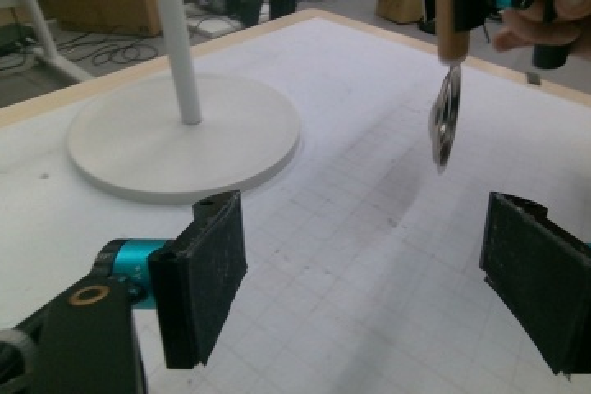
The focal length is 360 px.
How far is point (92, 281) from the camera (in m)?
0.065
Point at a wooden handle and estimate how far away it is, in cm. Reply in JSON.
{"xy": [452, 40], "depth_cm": 18.7}
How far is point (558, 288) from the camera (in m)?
0.073
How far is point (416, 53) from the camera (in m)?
0.570
